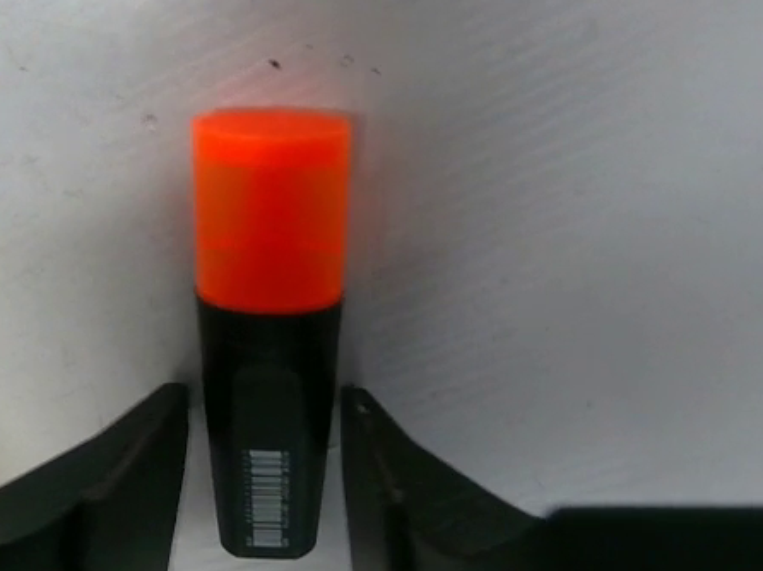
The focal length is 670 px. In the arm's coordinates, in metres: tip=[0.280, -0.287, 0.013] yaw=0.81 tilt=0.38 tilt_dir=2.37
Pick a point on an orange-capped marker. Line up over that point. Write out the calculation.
Orange-capped marker: at (271, 164)
Where the gripper would land: (262, 399)
Offset right in the image ≈ 0.004 m
Offset up in the image ≈ 0.057 m
Image right, in the arm's axes = (cos(yaw), sin(yaw)) = (cos(0.81), sin(0.81)) = (0.689, 0.724)
Image up, in the arm's axes = (-sin(yaw), cos(yaw)) = (-0.724, 0.689)
Move = offset right × image right + offset up × image up = 0.004 × (0.689, 0.724) + 0.057 × (-0.724, 0.689) = (-0.039, 0.042) m
New position = tip + move = (0.280, -0.287) + (-0.039, 0.042) = (0.241, -0.245) m
Length of the move = √((-0.039)² + 0.042²) = 0.057 m
Already lined up (within 0.02 m)? 0.057 ≥ 0.02, so no
